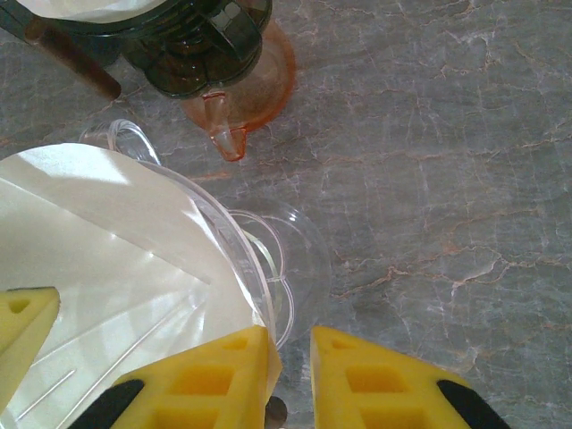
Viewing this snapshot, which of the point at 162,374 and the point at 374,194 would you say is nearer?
the point at 162,374

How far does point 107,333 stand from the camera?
0.454 ft

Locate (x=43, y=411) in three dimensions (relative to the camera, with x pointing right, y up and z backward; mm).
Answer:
(-86, -69, -120)

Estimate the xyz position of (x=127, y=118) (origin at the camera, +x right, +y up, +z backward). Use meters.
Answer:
(-0.149, 0.085, -0.319)

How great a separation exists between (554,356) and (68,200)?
1.020ft

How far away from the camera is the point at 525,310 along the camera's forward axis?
0.824 ft

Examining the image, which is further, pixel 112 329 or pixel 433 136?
pixel 433 136

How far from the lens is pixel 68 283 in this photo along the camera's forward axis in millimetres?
128

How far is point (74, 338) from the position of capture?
5.19 inches

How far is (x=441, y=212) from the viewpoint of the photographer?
0.266 meters

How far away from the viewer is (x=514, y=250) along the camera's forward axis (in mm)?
255

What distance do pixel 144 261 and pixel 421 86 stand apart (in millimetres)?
242

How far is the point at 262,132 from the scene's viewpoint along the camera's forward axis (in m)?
0.295

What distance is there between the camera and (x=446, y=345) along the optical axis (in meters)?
0.259

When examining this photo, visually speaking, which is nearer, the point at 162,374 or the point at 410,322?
the point at 162,374

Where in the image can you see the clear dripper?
(264, 296)

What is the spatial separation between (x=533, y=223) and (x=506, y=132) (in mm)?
70

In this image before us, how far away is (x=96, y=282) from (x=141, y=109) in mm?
227
